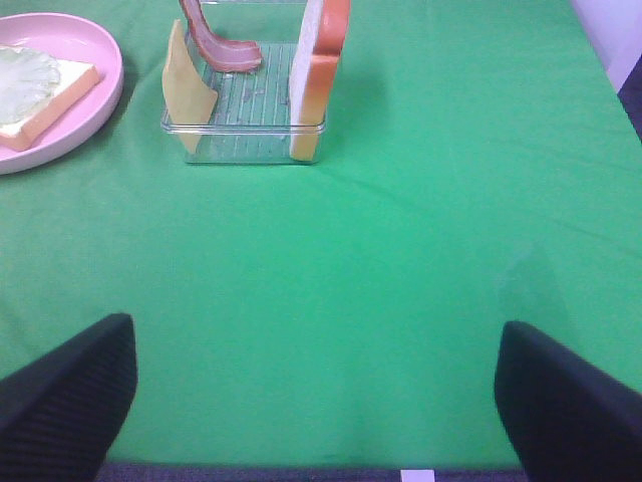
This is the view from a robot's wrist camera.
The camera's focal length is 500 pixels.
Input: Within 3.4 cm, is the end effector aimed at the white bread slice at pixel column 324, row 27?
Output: No.
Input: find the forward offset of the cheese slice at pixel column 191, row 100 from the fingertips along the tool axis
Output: 34.5 cm more.
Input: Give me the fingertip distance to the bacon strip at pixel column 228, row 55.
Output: That's about 44.5 cm.
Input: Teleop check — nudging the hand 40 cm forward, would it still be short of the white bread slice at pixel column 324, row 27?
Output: No.
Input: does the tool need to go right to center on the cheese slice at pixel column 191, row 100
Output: No.
